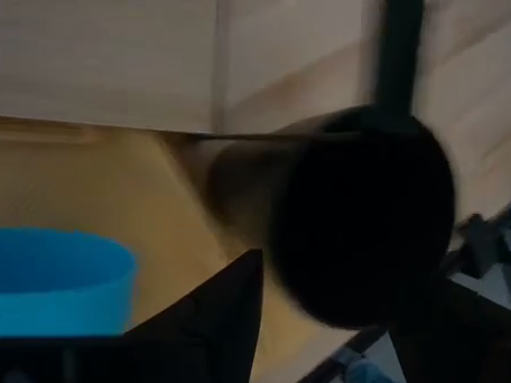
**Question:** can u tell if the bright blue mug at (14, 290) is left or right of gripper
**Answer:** Left, judging by the image.

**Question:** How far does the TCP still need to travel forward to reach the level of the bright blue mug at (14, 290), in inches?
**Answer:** Roughly 0.5 inches ahead of the tips.

